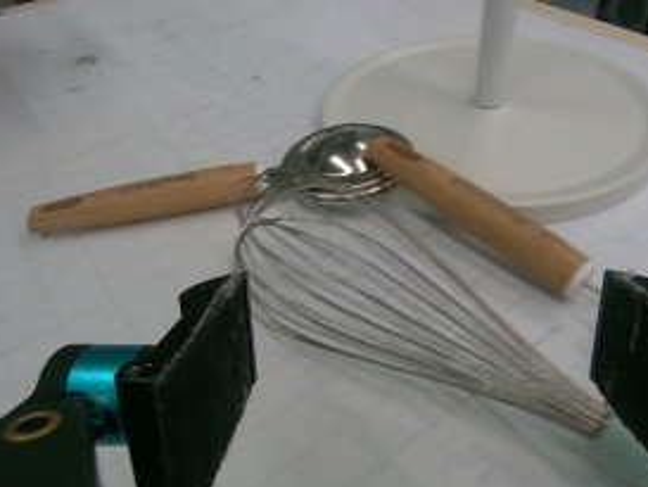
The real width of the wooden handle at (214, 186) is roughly 1.9 centimetres.
